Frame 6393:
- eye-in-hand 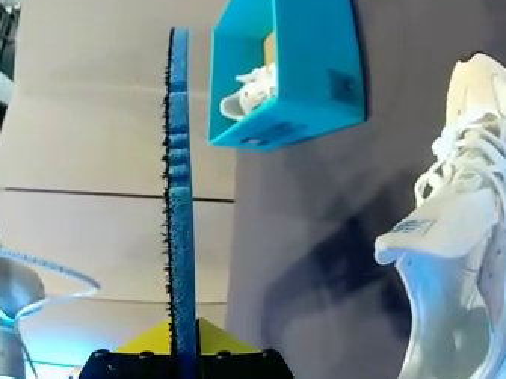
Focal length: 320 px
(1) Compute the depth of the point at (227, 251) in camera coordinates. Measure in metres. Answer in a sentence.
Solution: The depth is 1.83 meters.
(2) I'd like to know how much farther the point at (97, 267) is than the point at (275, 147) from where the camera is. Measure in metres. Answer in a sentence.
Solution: It's 0.98 meters farther away.
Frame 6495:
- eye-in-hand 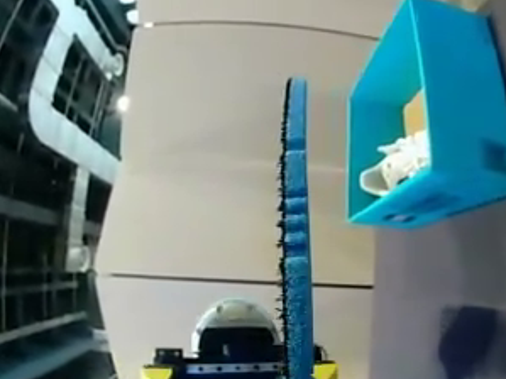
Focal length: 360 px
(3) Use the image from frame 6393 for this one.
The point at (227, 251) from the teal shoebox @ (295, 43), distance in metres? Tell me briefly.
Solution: Estimated: 1.56 meters.
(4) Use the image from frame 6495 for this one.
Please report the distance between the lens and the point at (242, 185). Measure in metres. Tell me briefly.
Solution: 1.85 meters.
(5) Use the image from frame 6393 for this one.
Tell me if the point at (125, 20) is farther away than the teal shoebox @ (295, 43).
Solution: yes
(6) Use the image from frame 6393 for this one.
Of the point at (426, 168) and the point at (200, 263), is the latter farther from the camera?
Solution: yes
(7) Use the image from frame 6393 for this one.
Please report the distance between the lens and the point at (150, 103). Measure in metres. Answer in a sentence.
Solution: I'd estimate 1.70 meters.
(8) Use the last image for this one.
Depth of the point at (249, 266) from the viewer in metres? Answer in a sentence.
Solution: I'd estimate 1.68 meters.
